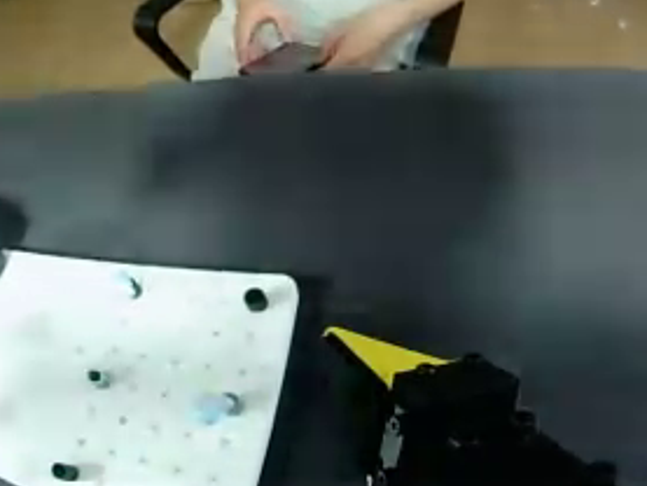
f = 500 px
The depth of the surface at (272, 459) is 24.2 centimeters.
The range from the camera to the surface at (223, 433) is 24.5 centimeters.
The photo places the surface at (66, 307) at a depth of 29.2 centimeters.
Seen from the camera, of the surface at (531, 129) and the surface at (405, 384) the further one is the surface at (531, 129).
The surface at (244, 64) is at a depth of 73.2 centimeters.
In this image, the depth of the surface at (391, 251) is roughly 30.0 centimeters.
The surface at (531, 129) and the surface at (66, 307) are 34.5 centimeters apart.
